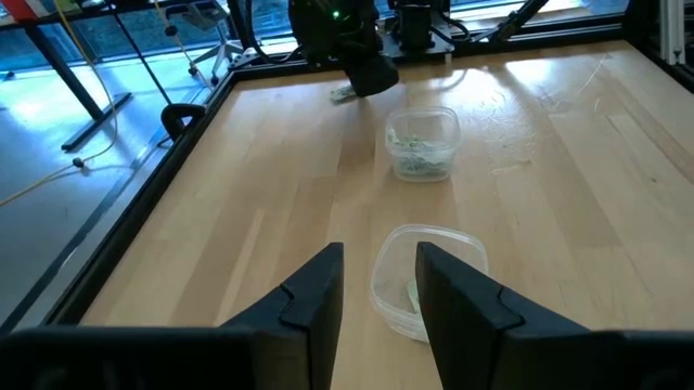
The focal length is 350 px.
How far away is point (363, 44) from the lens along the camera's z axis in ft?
1.553

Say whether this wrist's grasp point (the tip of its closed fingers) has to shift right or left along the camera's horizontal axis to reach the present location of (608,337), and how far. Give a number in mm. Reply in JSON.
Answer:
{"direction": "right", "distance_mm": 20}

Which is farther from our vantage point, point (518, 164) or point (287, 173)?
point (287, 173)

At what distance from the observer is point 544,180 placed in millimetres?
393

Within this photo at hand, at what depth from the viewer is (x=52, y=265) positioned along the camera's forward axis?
1697mm

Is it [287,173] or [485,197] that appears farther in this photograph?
[287,173]

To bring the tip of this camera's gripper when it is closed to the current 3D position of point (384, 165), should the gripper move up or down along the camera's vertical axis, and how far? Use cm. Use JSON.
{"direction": "up", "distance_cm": 6.4}

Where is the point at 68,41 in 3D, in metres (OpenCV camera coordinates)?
(-2.386, -1.337, 2.943)

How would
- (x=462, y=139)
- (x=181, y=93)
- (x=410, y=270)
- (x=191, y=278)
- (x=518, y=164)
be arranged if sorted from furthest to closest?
1. (x=181, y=93)
2. (x=462, y=139)
3. (x=518, y=164)
4. (x=191, y=278)
5. (x=410, y=270)

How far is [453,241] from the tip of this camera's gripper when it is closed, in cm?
20.7

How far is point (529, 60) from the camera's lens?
1.986 feet

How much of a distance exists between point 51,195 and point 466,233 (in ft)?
8.796

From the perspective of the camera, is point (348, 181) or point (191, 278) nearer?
point (191, 278)

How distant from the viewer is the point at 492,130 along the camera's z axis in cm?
47.4

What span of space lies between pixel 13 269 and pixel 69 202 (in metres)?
0.475

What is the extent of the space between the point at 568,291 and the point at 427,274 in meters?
0.260

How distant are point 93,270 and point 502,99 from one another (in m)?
0.577

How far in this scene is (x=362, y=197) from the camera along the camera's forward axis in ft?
1.377

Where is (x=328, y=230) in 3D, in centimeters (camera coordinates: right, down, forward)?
(-2.5, 3.4, 39.0)

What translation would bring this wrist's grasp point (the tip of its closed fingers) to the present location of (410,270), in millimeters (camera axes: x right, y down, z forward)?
(47, 48, 224)

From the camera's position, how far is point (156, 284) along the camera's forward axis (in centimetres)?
37.0

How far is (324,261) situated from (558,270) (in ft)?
0.973

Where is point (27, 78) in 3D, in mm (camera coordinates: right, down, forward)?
(-3563, -1335, 3840)

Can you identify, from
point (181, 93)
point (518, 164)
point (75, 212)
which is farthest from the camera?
point (181, 93)

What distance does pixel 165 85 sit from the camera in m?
3.085

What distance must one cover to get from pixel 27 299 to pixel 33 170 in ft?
4.321

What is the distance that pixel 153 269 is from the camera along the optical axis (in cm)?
38.8
